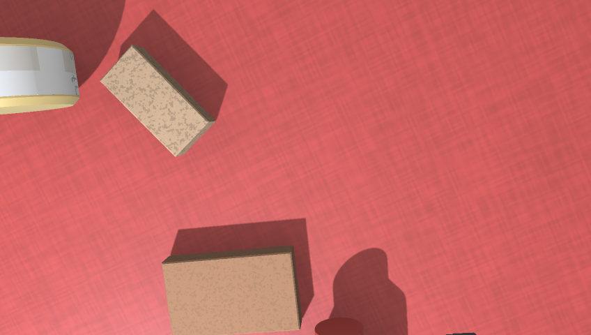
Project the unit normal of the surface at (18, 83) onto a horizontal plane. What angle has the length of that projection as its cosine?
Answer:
41 degrees
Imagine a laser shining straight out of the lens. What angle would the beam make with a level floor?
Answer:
81 degrees
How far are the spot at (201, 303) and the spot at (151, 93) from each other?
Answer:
5 in
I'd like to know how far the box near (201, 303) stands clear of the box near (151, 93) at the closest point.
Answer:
3 in
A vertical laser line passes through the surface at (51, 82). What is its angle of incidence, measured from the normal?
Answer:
74 degrees
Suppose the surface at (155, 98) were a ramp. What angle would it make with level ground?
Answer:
0 degrees
